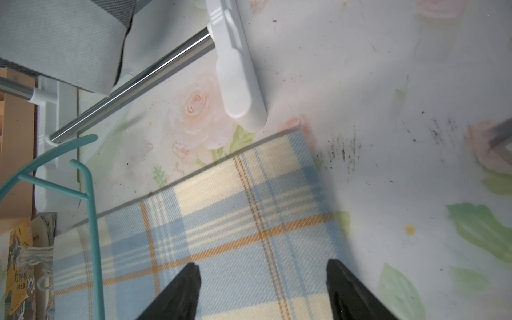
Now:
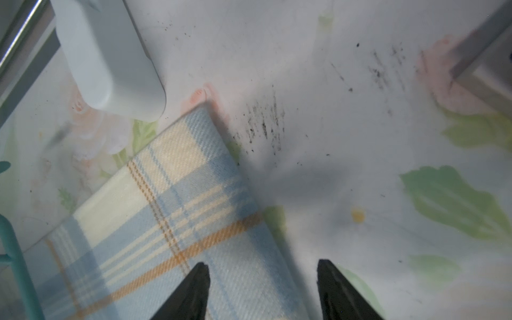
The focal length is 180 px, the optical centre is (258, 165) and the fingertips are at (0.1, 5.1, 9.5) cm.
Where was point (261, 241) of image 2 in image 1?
[334, 233]
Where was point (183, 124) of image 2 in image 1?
[286, 139]
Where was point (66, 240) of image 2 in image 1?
[160, 206]
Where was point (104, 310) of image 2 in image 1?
[179, 267]
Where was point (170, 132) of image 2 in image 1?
[274, 143]
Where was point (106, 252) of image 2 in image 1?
[196, 221]
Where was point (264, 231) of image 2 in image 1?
[336, 226]
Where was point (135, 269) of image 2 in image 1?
[219, 238]
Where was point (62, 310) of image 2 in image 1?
[138, 263]
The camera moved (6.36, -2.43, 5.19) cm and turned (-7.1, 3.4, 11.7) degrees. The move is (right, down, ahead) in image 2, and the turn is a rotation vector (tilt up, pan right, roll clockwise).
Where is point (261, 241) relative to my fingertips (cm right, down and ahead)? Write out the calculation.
In image 1: (334, 233)
Lens distortion: small
With the camera's turn undone = (334, 233) rotated by (7.1, -3.4, -11.7) degrees = (329, 193)
Shift in x = 329 - 261 = 68 px
Pixels from centre = 329 - 258 = 71 px
Depth = (focal length · move right - pixels from centre · move ahead) / shift = (180 · 6.36 - 71 · 5.19) / 68 = (1144.8 - 368.49) / 68 = 776.31 / 68 = 11.4 cm
Right of the camera ≈ 0.2 cm
Down from the camera ≈ 4.5 cm
From the fingertips = (right, down, depth) - fingertips = (0.2, 4.5, 11.4) - (0.1, 5.1, 9.5) = (0.1, -0.6, 1.9) cm
Is that point where the fingertips would close? no
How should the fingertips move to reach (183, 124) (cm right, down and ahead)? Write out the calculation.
In image 1: (286, 139)
Lens distortion: small
With the camera's turn undone = (286, 139) rotated by (7.1, -3.4, -11.7) degrees = (268, 112)
Shift in x = 268 - 183 = 85 px
Pixels from centre = 268 - 258 = 10 px
Depth = (focal length · move right - pixels from centre · move ahead) / shift = (180 · 6.36 - 10 · 5.19) / 85 = (1144.8 - 51.9) / 85 = 1092.9 / 85 = 12.9 cm
Right of the camera ≈ -5.3 cm
Down from the camera ≈ -2.7 cm
From the fingertips = (right, down, depth) - fingertips = (-5.3, -2.7, 12.9) - (0.1, 5.1, 9.5) = (-5.4, -7.8, 3.4) cm
Is that point where the fingertips would close? no
